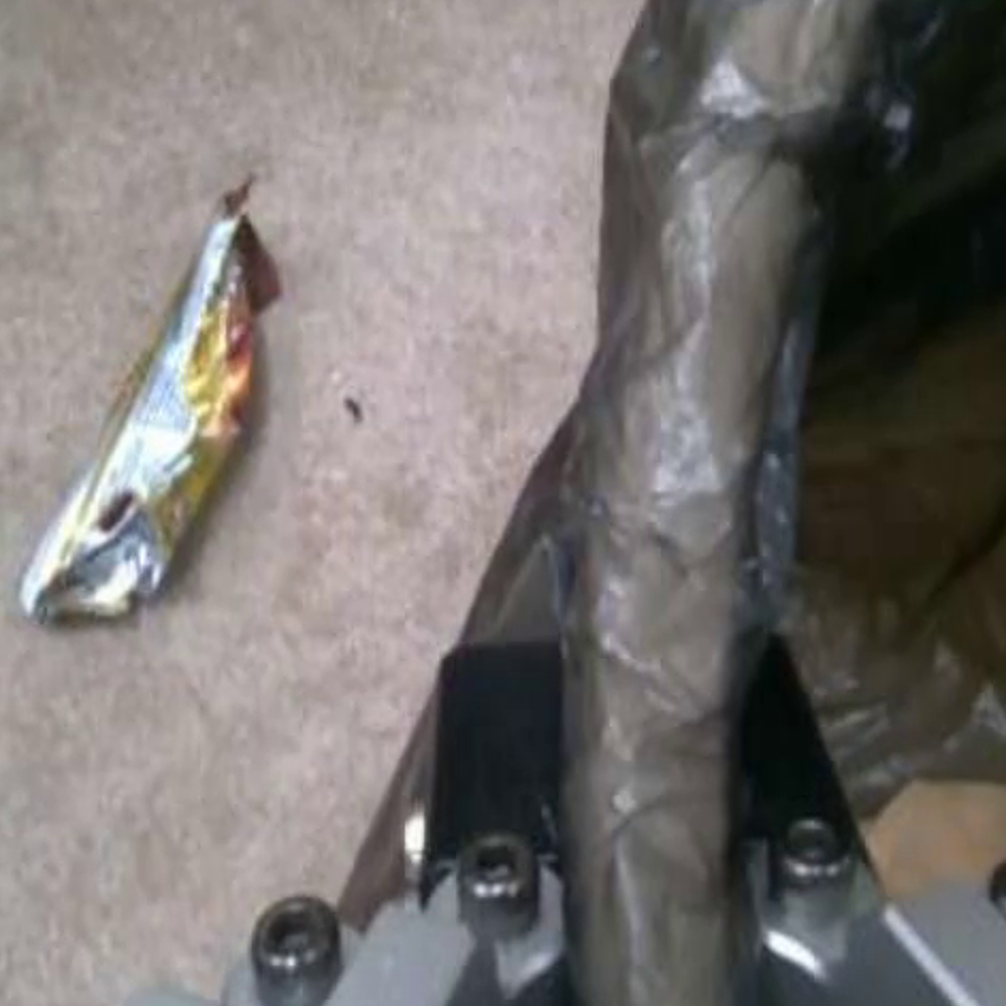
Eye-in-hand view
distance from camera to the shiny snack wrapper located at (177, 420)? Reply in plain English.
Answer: Roughly 0.47 metres from the viewpoint.
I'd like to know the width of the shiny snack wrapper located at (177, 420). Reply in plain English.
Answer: 0.06 metres
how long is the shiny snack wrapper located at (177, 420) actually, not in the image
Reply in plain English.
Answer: It measures roughly 0.18 metres.
